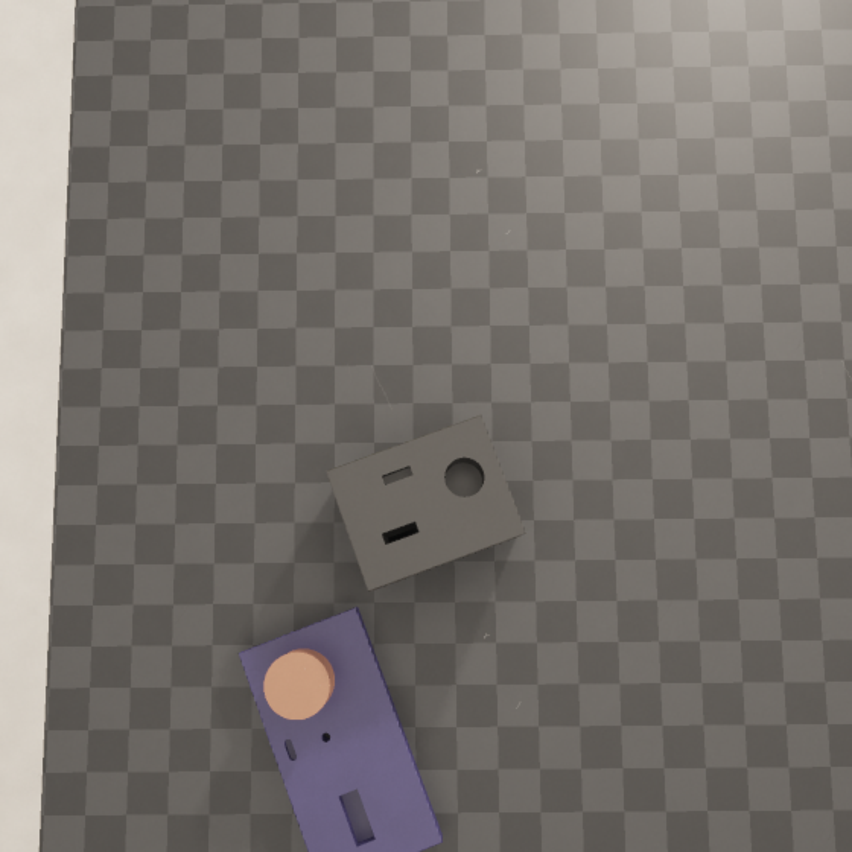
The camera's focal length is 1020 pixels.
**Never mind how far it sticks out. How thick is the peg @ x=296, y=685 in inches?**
1.3

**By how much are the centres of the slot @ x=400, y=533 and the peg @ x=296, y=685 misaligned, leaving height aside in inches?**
3.6

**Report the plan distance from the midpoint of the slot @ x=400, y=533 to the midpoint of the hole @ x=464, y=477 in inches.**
1.6

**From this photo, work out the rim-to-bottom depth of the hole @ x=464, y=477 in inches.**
1.0

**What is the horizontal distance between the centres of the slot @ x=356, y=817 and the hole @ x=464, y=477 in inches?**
7.1

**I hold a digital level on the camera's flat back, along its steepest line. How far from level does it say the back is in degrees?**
8

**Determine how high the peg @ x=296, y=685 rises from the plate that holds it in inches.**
1.0

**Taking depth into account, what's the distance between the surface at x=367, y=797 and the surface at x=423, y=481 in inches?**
6.6

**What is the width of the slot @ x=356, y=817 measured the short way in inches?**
0.4

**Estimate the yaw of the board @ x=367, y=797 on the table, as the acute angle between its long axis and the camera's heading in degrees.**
16

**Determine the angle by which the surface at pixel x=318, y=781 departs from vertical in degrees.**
90

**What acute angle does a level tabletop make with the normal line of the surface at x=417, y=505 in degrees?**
90

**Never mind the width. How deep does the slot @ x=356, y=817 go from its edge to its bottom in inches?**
0.4

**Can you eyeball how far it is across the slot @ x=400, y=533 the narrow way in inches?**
0.2

